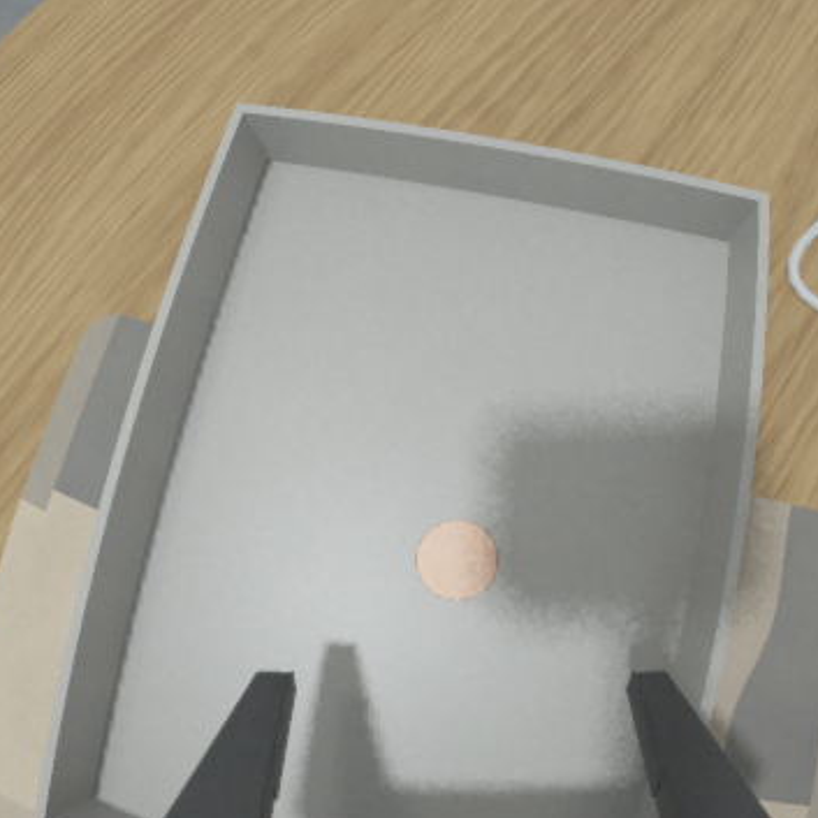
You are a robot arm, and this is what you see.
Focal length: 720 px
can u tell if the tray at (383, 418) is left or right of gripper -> left
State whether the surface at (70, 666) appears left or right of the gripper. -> left
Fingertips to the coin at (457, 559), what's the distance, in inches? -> 1.7 in
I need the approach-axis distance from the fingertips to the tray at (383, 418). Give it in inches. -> 2.7 in
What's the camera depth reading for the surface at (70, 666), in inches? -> 5.6 in
